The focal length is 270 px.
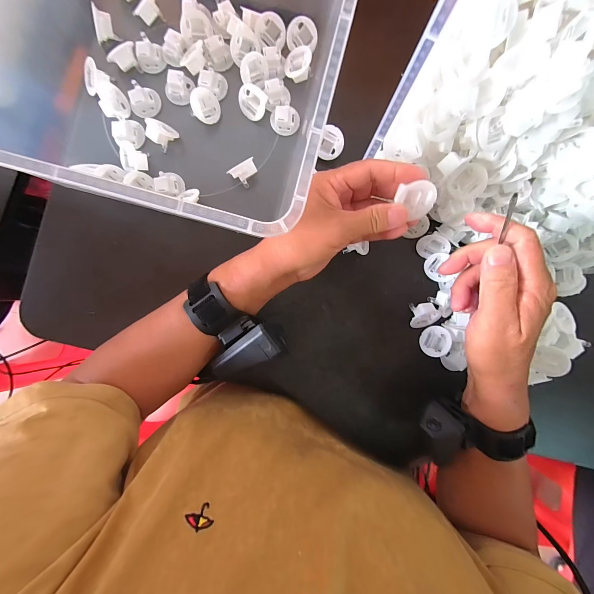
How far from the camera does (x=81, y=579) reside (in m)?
0.127

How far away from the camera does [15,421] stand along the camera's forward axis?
18.6 centimetres

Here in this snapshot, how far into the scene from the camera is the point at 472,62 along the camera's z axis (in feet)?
0.727

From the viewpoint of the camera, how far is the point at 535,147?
0.239 meters

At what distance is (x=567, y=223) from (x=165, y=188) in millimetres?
415

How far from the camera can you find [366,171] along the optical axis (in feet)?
0.707

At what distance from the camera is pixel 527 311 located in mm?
194

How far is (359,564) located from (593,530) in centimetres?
80.2

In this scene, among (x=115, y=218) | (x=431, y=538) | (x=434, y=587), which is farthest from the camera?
(x=115, y=218)

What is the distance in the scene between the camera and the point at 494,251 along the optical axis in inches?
7.88

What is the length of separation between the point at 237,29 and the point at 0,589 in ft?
1.482

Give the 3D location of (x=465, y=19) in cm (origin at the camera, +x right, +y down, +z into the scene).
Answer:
(13.1, -21.6, 21.3)

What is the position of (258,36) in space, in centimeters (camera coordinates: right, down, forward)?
(-4.2, -28.4, 29.8)

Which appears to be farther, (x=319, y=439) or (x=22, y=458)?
(x=319, y=439)

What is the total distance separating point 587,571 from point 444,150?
0.935 m

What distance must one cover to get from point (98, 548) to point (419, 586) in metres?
0.192

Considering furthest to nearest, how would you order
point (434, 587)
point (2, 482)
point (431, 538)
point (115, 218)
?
point (115, 218)
point (431, 538)
point (434, 587)
point (2, 482)

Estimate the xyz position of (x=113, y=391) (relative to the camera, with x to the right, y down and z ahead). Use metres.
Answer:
(-0.150, 0.077, 0.223)

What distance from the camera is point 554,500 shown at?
1003mm

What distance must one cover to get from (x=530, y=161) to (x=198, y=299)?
32.0 centimetres

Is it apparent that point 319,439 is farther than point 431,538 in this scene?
Yes

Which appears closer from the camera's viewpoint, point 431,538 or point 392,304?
point 431,538

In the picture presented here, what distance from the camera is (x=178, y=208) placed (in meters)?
0.167
